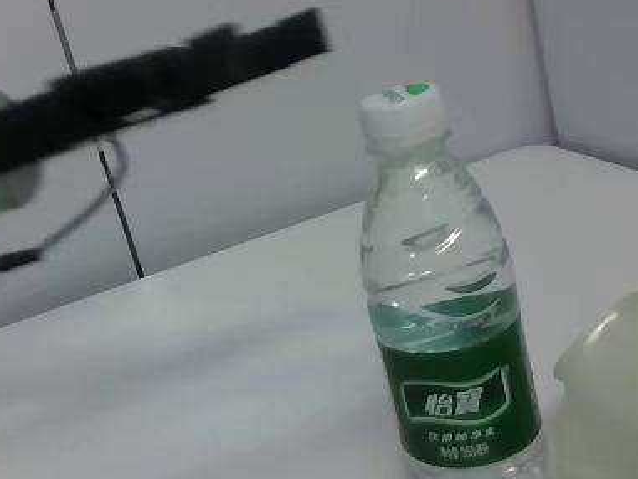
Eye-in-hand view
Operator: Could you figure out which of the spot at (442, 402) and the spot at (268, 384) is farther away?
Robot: spot at (268, 384)
